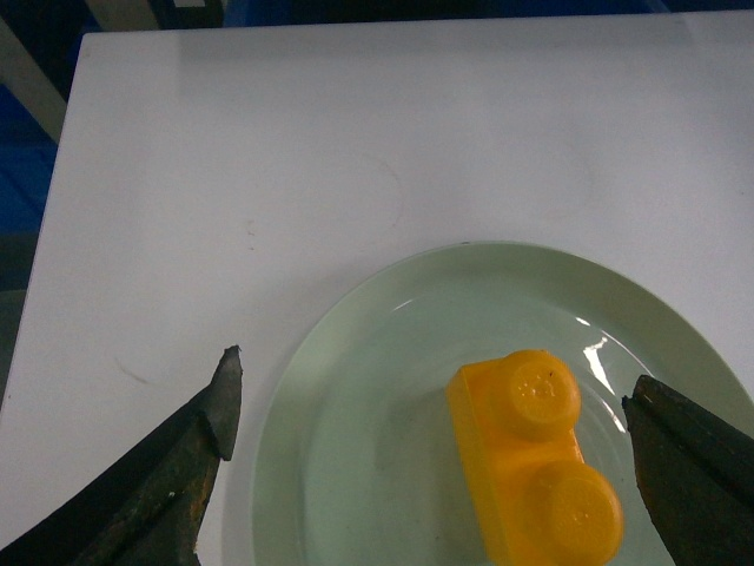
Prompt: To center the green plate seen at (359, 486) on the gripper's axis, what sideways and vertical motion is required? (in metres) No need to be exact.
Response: Shift 0.02 m to the left and 0.07 m down.

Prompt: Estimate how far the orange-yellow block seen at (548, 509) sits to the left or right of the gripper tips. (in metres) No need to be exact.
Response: About 0.03 m to the right.

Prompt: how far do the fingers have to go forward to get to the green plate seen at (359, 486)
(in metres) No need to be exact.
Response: Looks like 0.04 m.

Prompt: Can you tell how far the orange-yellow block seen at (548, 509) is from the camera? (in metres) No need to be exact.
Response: It's about 0.12 m away.

